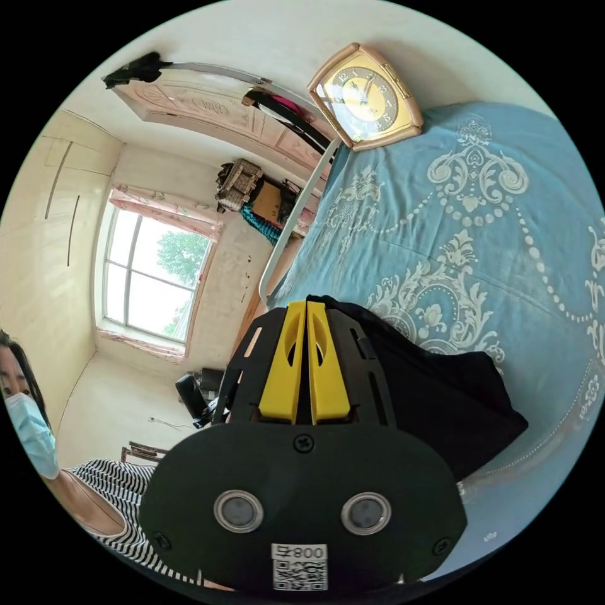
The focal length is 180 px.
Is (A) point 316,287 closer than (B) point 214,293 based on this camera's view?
Yes

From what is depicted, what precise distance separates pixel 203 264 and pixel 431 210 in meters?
3.711

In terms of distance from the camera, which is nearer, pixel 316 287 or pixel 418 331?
pixel 418 331

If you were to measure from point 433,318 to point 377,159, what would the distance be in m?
0.679

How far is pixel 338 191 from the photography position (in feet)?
2.429

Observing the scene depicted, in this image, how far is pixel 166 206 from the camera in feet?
7.368

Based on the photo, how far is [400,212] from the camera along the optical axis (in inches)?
16.74

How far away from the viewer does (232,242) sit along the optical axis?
3157 mm

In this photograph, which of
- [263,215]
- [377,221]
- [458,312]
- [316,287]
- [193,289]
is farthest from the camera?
[193,289]

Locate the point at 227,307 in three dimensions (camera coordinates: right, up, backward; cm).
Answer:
(-173.4, 1.2, -367.6)

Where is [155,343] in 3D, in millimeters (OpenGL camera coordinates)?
(-3634, -852, -3312)

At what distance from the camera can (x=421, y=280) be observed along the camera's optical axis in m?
0.344

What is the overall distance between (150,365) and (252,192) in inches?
180.12

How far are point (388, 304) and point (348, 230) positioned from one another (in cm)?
35.2

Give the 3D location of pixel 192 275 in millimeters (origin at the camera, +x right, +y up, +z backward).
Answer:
(-2366, 693, -3223)

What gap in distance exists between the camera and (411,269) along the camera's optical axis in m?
0.370

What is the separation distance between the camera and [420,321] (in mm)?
325

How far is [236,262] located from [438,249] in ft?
11.715

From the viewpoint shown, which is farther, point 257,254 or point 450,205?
point 257,254

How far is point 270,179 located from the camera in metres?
2.215

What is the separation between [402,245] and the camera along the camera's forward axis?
1.330 ft

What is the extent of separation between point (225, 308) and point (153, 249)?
2.023 m

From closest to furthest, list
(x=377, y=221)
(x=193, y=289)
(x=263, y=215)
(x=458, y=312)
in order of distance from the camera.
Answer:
(x=458, y=312) → (x=377, y=221) → (x=263, y=215) → (x=193, y=289)
